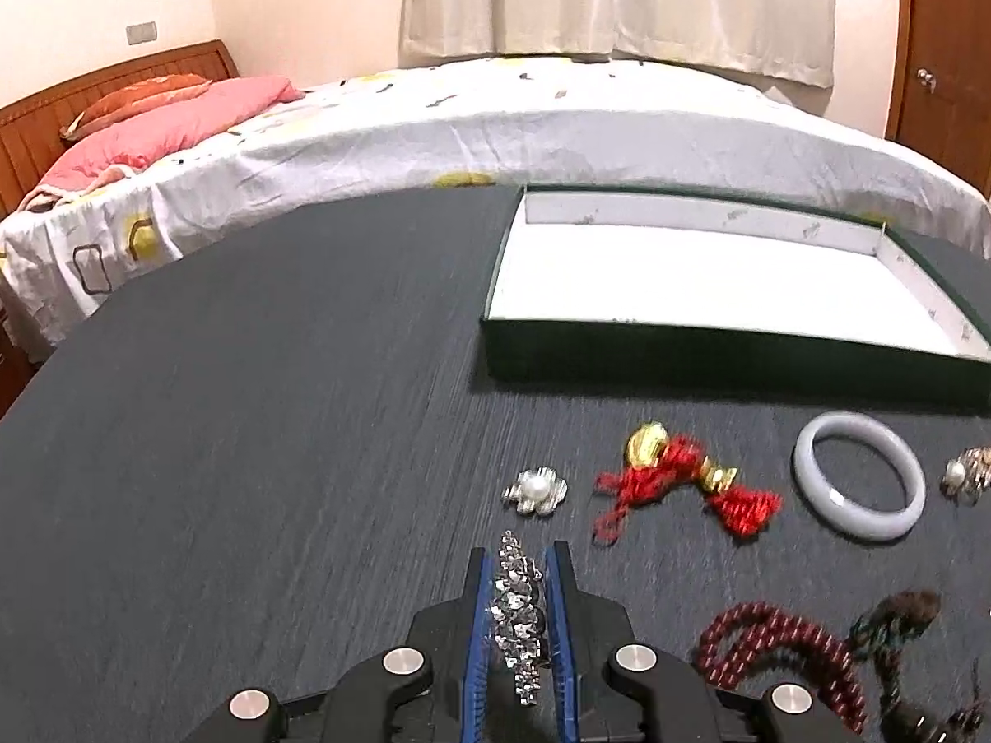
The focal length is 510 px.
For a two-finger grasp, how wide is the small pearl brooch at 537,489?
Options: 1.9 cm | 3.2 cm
1.9 cm
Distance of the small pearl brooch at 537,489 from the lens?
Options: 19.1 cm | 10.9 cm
19.1 cm
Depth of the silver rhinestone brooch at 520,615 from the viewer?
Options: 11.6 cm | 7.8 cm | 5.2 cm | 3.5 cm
11.6 cm
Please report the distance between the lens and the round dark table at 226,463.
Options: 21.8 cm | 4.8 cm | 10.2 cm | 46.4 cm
21.8 cm
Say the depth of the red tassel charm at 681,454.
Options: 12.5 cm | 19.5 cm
19.5 cm
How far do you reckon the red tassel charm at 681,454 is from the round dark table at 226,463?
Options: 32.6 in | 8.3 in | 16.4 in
8.3 in
